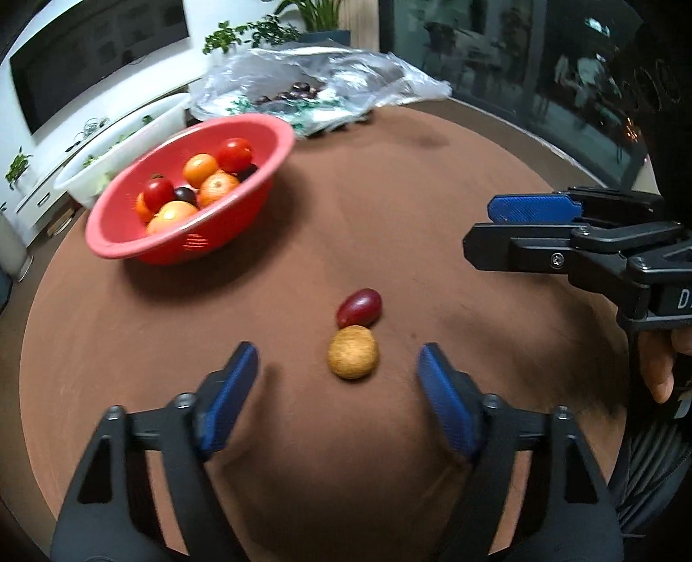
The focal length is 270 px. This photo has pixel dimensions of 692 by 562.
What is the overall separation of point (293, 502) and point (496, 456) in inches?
4.00

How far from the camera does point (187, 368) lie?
137mm

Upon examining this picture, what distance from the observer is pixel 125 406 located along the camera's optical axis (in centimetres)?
11.9

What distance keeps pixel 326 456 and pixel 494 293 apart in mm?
143

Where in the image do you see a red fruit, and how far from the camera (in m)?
[358,307], 0.140 m

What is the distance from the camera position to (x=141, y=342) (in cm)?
14.7

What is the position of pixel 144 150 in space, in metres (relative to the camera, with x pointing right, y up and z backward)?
(-0.212, 0.139, -0.210)

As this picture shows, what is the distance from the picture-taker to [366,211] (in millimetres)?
208

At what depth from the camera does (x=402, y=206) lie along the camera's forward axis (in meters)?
0.210

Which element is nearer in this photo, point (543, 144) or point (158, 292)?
point (158, 292)

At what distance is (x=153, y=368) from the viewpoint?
0.137 meters

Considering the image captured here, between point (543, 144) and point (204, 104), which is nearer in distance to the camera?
point (204, 104)

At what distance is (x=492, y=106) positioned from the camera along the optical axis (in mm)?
1532

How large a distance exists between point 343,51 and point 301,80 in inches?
3.50

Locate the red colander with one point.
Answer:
(129, 241)

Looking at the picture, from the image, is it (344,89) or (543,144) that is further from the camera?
(543,144)

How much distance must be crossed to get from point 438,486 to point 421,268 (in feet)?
0.442

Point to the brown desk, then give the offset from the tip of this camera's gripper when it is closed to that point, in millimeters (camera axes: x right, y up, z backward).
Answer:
(454, 182), offset (114, 127, -100)

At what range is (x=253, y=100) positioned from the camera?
0.966 ft

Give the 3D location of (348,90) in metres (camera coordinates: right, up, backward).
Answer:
(0.013, 0.221, -0.260)
